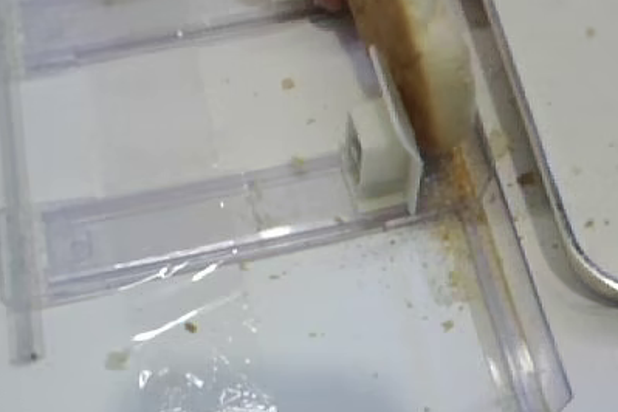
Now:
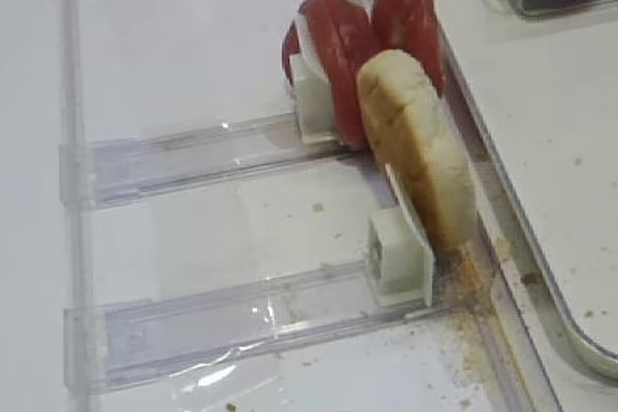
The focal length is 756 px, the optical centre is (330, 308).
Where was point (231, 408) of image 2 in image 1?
[191, 327]
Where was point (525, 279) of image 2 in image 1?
[522, 179]
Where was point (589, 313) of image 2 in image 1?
[590, 223]
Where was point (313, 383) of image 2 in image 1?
[282, 300]
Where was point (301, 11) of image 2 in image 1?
out of view
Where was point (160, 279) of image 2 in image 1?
[105, 171]
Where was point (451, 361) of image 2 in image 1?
[434, 276]
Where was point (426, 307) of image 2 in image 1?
[410, 214]
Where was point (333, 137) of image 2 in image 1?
out of view
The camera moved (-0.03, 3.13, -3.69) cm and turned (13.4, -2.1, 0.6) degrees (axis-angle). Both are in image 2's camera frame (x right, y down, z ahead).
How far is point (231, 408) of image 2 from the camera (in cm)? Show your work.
In image 1: (191, 327)
Lens distortion: small
Corrected for the turn = (191, 327) rotated by (-13.4, 2.1, -0.6) degrees = (216, 509)
Shift in y = 509 - 408 = 101 px
Pixels from centre = 509 - 308 = 201 px
Depth = (focal length × move down - pixels from centre × move ahead) / shift = (756 × 3.13 - 201 × (-3.69)) / 101 = (2366.28 - (-741.69)) / 101 = 3107.97 / 101 = 30.8 cm
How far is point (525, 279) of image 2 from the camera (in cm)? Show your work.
In image 1: (522, 179)
Lens distortion: small
Corrected for the turn = (522, 179) rotated by (-13.4, 2.1, -0.6) degrees = (549, 355)
Shift in y = 355 - 279 = 76 px
Pixels from centre = 355 - 308 = 47 px
Depth = (focal length × move down - pixels from centre × move ahead) / shift = (756 × 3.13 - 47 × (-3.69)) / 76 = (2366.28 - (-173.43)) / 76 = 2539.71 / 76 = 33.4 cm
